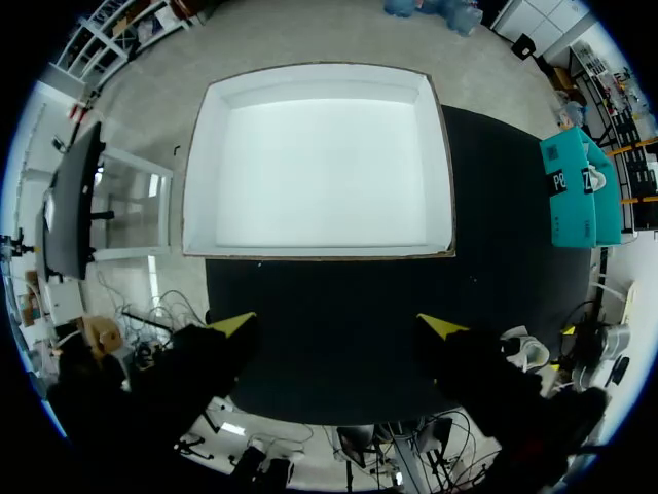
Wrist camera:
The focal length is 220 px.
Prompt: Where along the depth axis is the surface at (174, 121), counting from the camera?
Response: about 45.1 in

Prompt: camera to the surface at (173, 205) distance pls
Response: about 45.8 in

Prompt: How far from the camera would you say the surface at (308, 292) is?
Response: about 14.1 in

